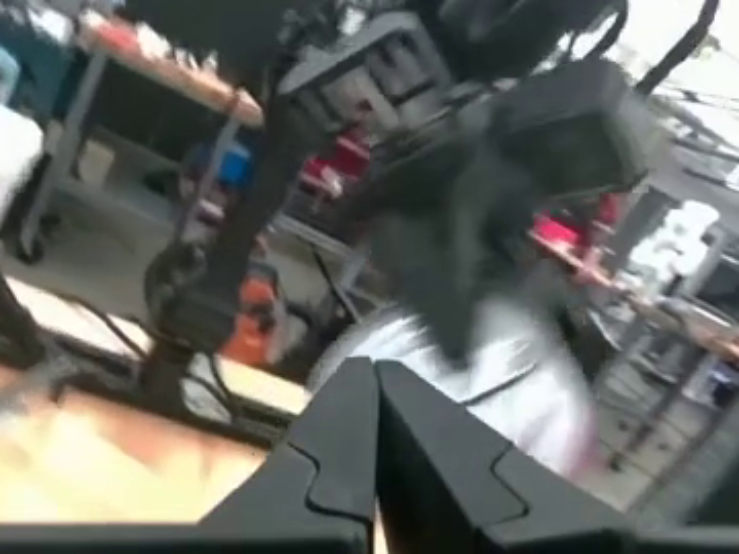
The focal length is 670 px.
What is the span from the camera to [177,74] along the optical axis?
2518 mm

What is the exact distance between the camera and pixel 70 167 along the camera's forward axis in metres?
2.70

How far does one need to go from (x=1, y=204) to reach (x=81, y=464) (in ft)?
7.00

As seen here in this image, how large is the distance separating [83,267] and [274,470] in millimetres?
2881

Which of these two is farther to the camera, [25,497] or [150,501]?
[150,501]

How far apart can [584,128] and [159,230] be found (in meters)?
2.76

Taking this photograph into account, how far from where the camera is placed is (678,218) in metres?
3.62

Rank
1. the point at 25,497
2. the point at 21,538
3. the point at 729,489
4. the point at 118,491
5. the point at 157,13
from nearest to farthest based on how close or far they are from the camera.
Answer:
the point at 21,538 < the point at 25,497 < the point at 118,491 < the point at 729,489 < the point at 157,13

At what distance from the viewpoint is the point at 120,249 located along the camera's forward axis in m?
3.06

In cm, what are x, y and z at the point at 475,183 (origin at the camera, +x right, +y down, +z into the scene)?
(3.9, -3.6, 25.7)

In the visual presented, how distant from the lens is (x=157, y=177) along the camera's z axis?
10.506 feet

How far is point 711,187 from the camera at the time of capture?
464.9 centimetres

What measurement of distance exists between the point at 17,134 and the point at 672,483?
2.09m

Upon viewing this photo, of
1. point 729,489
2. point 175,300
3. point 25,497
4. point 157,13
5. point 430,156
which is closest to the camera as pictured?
point 430,156

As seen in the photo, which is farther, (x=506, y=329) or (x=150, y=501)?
(x=150, y=501)

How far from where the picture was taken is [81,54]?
2.39m

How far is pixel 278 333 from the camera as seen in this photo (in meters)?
2.48

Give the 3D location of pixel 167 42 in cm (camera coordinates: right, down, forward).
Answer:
(-88.5, -102.8, 281.8)

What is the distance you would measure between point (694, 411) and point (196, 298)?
4.47 meters

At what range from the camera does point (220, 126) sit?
107.65 inches

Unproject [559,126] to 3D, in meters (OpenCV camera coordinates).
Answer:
(0.075, -0.061, 0.274)

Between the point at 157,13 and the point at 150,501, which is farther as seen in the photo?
the point at 157,13

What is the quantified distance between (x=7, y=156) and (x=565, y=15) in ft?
7.15
